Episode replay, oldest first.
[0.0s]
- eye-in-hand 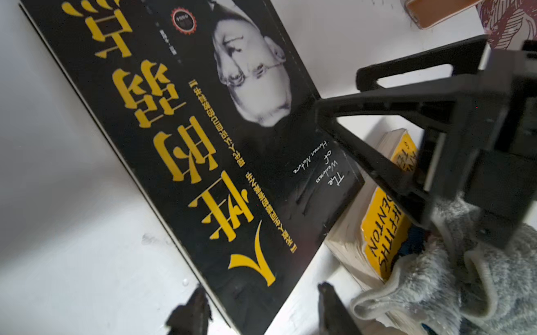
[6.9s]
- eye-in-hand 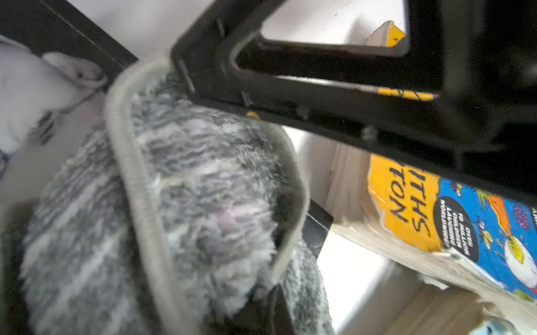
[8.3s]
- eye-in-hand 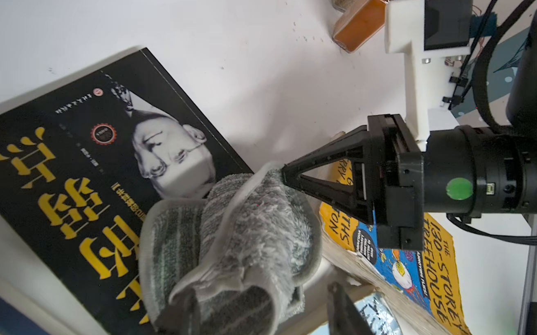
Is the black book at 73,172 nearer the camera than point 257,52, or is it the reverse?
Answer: black book at 73,172
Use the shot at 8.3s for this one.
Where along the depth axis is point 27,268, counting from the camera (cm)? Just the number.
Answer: 17.0
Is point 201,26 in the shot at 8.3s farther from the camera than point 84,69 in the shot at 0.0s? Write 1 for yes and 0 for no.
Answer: 1
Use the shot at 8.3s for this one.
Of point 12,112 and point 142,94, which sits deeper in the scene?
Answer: point 142,94
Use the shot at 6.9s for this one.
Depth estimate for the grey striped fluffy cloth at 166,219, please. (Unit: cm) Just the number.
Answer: 7.5
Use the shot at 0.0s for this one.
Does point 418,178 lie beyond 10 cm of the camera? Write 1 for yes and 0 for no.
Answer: 1
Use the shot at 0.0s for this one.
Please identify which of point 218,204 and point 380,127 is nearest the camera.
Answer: point 218,204
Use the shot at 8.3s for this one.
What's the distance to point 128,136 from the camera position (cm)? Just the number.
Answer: 20.8
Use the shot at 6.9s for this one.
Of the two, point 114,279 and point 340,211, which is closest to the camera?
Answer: point 114,279
